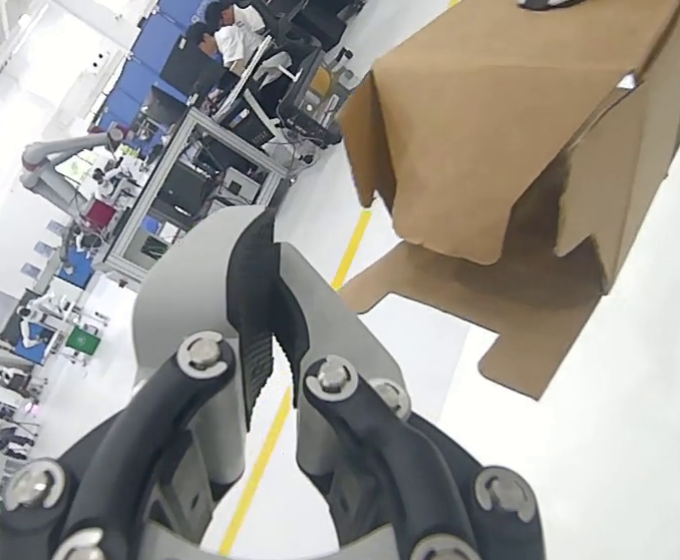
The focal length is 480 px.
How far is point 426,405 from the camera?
5.313 ft

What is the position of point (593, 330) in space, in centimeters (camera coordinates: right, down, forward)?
(26.8, 5.3, 55.1)

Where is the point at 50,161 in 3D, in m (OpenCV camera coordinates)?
(-1.937, -0.793, 2.933)

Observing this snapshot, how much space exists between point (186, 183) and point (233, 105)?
0.78 meters

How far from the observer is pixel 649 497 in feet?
1.45

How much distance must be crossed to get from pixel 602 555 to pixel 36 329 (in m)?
8.62

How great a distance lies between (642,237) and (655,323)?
10.1 cm

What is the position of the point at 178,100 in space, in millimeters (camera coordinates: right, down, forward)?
(-1213, -1359, 3426)

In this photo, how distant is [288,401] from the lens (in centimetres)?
221.5

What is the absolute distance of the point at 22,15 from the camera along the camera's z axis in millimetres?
7217

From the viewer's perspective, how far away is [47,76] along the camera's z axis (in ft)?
24.88

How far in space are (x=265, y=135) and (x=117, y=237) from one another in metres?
1.25

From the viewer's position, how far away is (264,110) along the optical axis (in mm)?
3270

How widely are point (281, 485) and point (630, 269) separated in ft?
5.73

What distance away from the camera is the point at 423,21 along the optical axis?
2916 millimetres

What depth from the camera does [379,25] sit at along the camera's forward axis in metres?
3.55

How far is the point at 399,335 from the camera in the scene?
6.089 ft

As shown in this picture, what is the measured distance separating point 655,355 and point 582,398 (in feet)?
0.26
